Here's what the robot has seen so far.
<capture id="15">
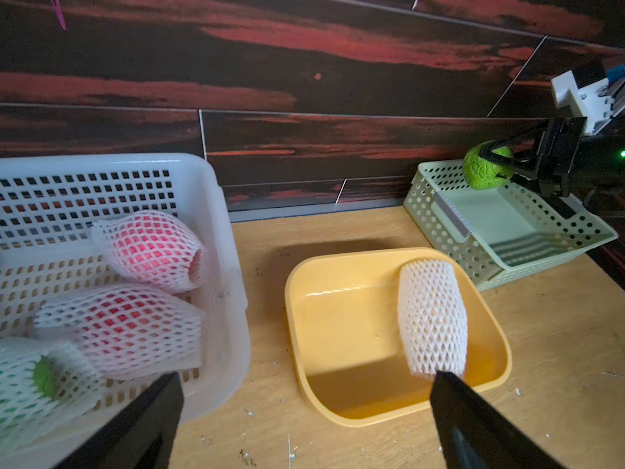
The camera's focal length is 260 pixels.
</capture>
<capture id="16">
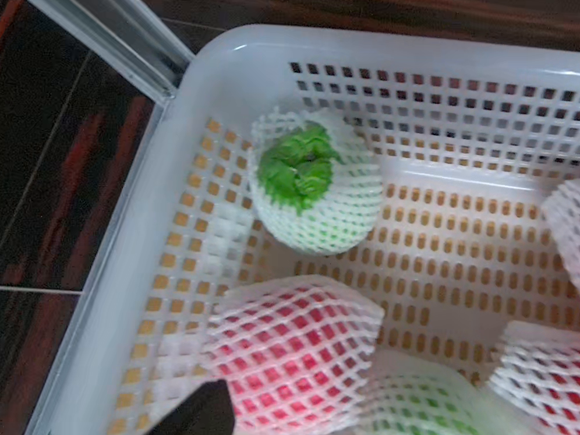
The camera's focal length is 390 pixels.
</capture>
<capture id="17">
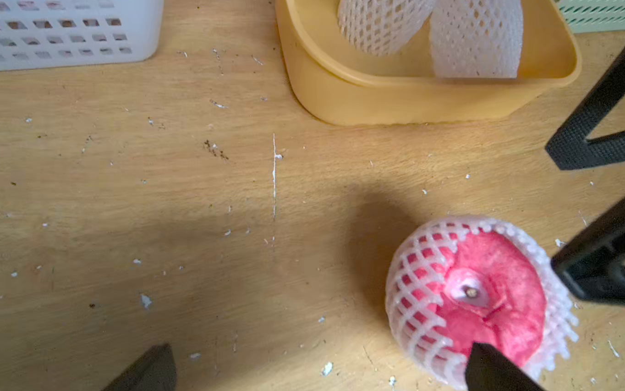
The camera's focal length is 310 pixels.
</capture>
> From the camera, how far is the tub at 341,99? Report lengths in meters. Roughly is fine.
0.20
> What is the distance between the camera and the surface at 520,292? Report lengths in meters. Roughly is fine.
0.14
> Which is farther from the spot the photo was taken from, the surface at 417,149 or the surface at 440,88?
surface at 417,149
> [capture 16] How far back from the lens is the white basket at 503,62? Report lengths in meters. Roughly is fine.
0.17
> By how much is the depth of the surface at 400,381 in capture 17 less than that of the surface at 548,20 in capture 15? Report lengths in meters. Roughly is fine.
0.16
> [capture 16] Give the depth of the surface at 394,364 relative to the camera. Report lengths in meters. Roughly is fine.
0.22
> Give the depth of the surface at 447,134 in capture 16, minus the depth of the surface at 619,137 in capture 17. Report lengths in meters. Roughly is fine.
0.10
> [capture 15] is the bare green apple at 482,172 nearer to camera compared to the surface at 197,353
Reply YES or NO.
NO
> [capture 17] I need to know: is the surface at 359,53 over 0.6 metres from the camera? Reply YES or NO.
NO
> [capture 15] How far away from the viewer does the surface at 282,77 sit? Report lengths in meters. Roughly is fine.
0.29
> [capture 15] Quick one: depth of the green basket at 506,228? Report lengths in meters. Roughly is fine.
0.53
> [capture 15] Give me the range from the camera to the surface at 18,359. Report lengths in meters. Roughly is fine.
0.17
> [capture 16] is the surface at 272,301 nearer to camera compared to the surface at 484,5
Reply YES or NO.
NO
